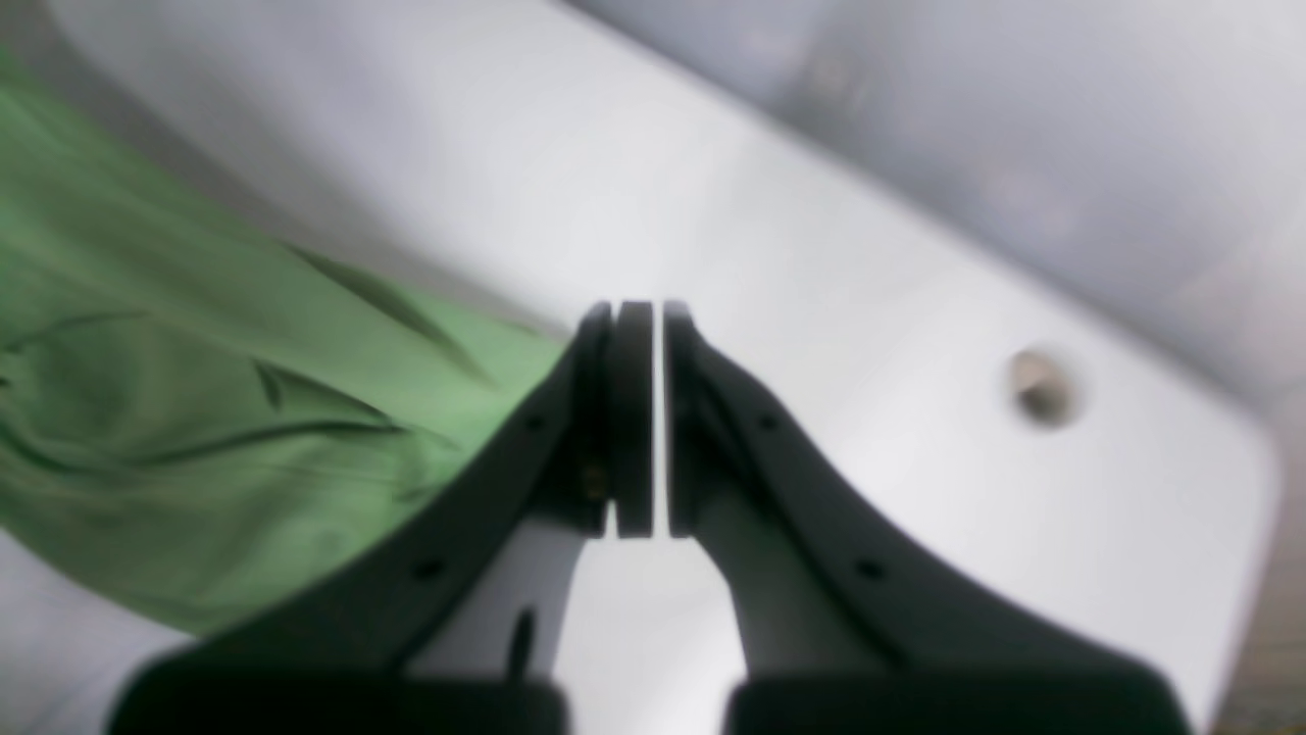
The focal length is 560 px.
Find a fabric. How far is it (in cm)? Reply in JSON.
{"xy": [174, 513], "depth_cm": 33.9}
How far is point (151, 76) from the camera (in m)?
0.423
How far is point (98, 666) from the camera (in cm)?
32.8
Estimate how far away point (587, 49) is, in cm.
47.4
